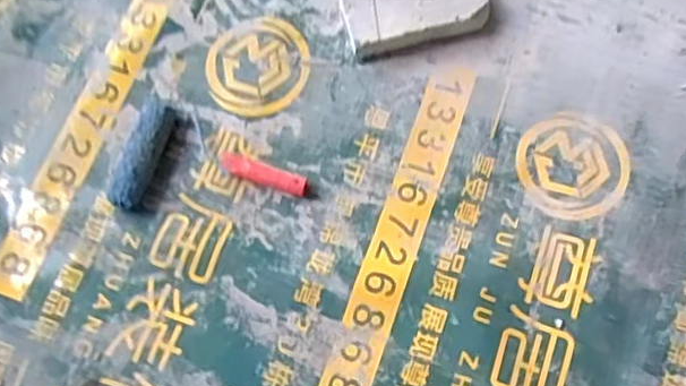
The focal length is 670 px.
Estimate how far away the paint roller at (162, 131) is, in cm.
94.2
